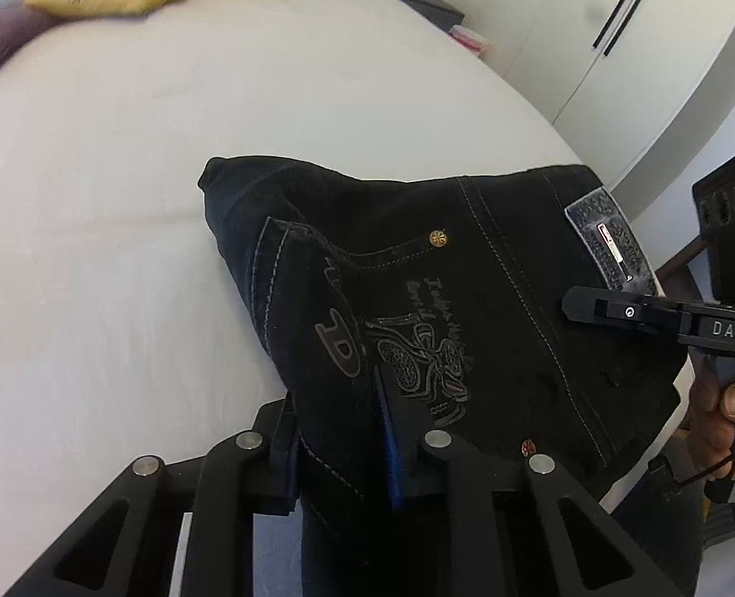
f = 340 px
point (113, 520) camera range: 0.05 metres
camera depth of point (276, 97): 0.31 metres
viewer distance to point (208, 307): 0.19 metres
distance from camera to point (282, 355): 0.10 metres
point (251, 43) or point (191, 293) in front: point (191, 293)
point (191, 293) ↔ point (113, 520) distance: 0.16 metres
